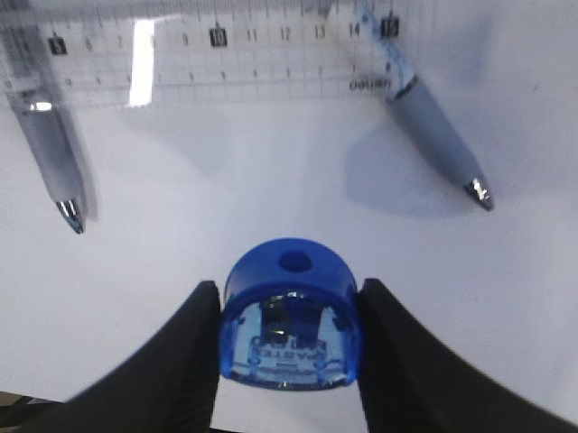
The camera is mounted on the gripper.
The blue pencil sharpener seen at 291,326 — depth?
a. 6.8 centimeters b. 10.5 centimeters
b.
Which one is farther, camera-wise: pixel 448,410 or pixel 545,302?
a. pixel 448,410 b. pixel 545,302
b.
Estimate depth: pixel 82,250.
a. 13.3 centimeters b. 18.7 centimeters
b.
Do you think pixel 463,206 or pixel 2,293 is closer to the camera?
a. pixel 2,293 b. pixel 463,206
b.
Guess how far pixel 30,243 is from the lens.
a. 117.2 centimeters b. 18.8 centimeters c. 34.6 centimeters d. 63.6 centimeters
b.
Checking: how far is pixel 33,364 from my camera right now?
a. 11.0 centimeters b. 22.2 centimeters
b.
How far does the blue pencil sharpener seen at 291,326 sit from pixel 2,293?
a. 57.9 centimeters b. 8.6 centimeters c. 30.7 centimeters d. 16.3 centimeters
d.
